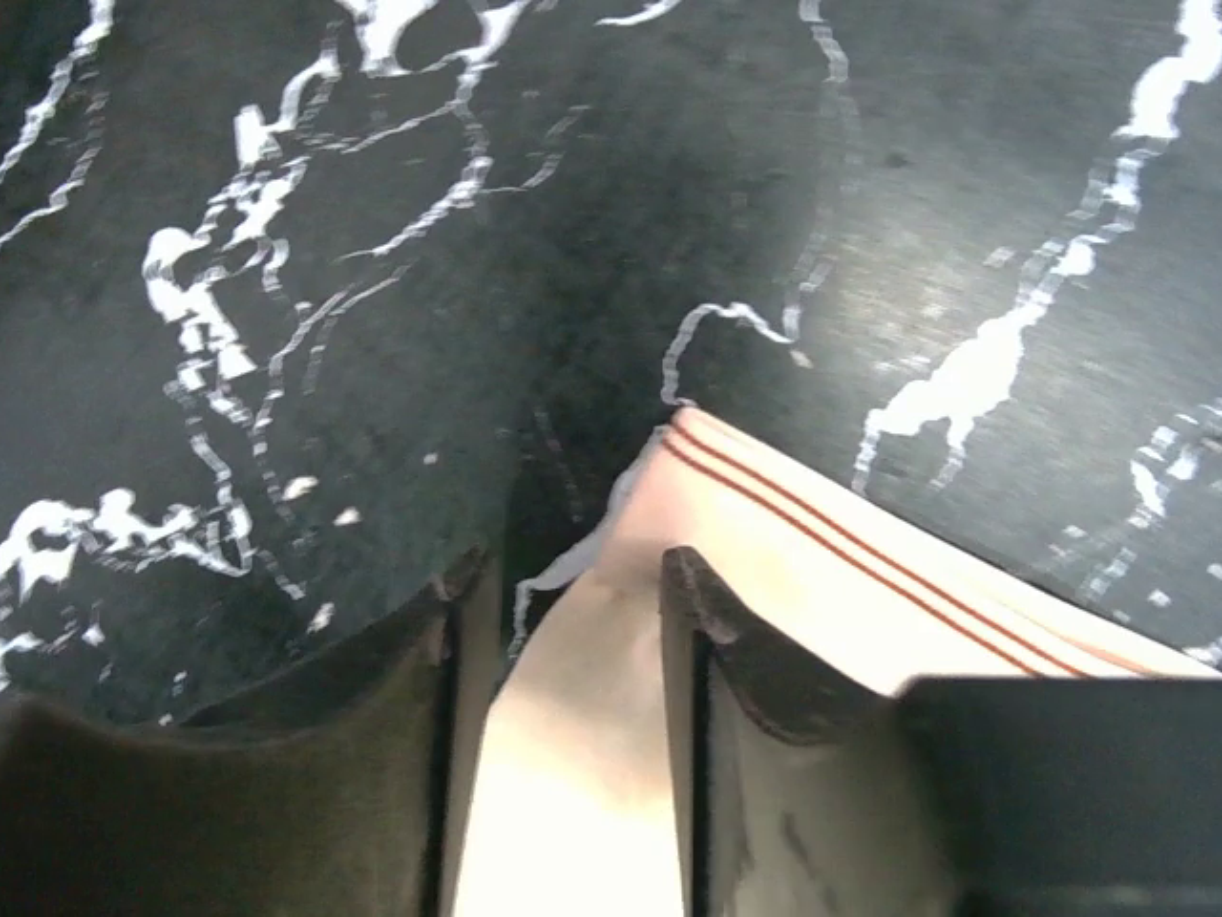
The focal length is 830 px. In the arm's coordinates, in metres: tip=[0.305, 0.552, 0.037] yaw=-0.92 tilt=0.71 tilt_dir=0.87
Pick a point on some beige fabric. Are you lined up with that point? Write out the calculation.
Beige fabric: pixel (877, 597)
Where the gripper would land, going straight down: (589, 545)
Error right in the image ≈ 0.055 m
Error up in the image ≈ -0.008 m
Image right, in the arm's axes = (cos(yaw), sin(yaw)) = (cos(-0.92), sin(-0.92)) = (0.606, -0.796)
Image up, in the arm's axes = (-sin(yaw), cos(yaw)) = (0.796, 0.606)
Move = error right * image right + error up * image up = 0.055 * (0.606, -0.796) + (-0.008) * (0.796, 0.606) = (0.027, -0.049) m
Goal = tip + move = (0.305, 0.552) + (0.027, -0.049) = (0.332, 0.503) m
Distance to move = sqrt(0.027^2 + (-0.049)^2) = 0.056 m
Lined up (within 0.02 m)? 0.056 >= 0.02, so no
